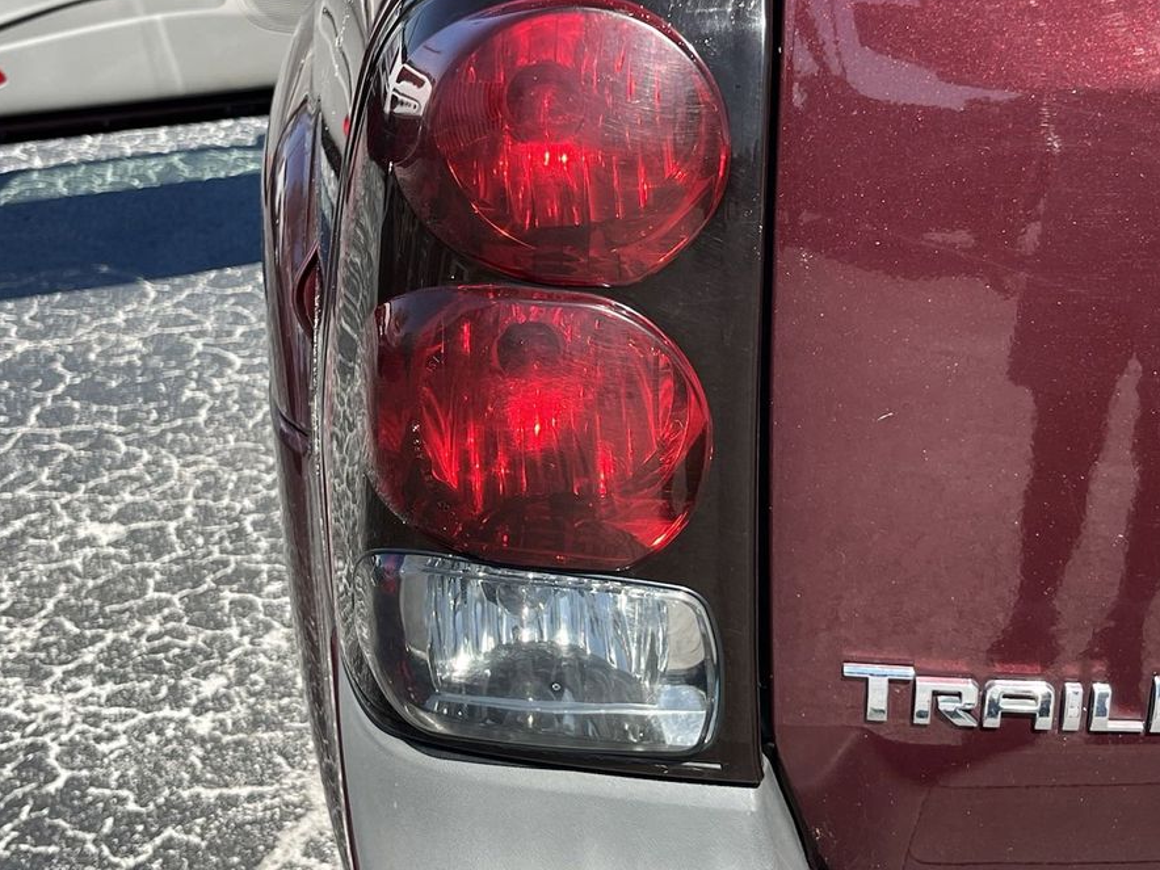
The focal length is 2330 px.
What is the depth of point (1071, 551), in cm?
109.6
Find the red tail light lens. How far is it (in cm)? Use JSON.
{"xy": [536, 427], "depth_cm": 110.5}
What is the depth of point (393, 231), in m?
1.100
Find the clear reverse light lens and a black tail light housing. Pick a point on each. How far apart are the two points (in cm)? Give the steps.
Clear reverse light lens: pixel (537, 654), depth ≈ 114.3 cm
Black tail light housing: pixel (558, 356), depth ≈ 109.1 cm
Offset across the image ≈ 14.6 cm
Depth offset = 114.3 - 109.1 = 5.2 cm
Total distance = √(offset across the image² + depth offset²) = √(14.6² + 5.2²) = 15.5 cm
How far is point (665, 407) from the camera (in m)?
1.092
